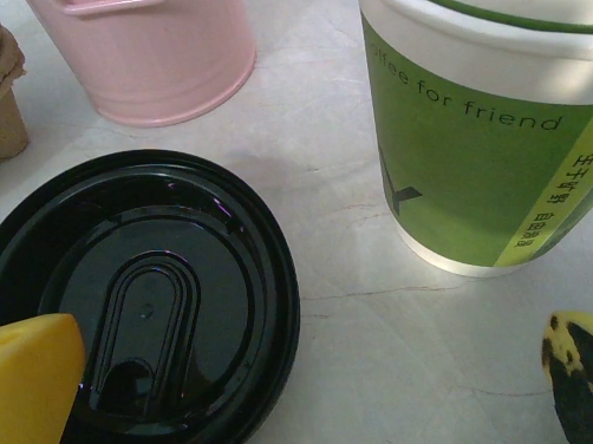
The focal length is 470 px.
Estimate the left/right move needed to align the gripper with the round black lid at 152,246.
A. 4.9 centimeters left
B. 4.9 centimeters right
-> A
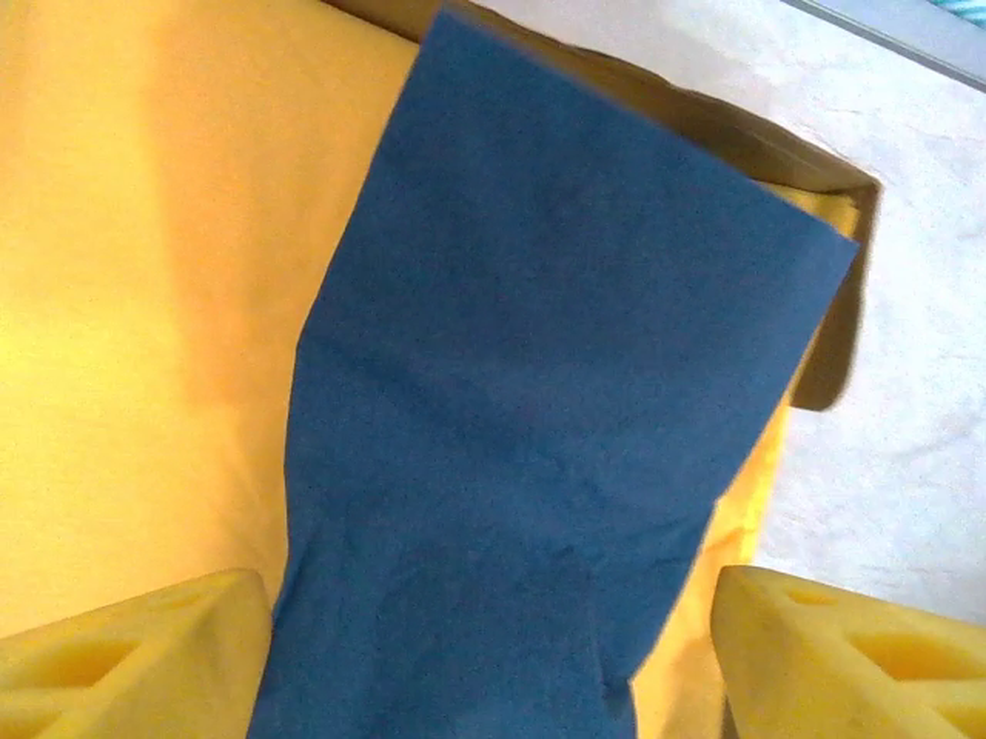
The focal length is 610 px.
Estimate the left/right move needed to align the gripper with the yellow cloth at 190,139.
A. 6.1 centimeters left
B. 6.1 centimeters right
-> A
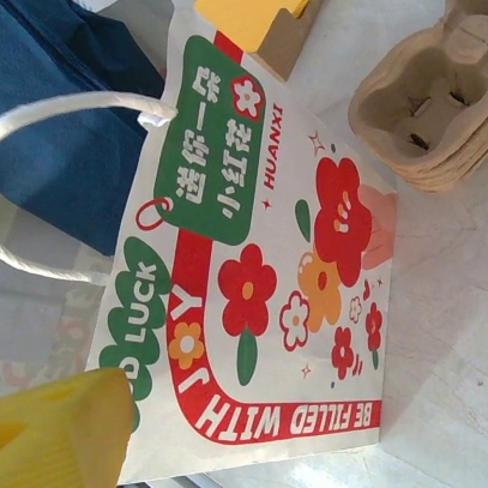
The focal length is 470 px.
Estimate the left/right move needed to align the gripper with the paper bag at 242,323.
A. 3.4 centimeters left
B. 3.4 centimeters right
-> A
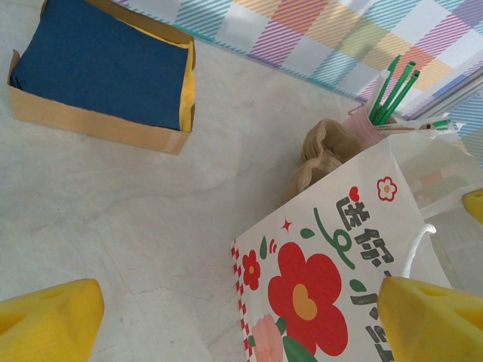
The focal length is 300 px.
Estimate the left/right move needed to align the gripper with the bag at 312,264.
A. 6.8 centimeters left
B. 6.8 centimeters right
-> B
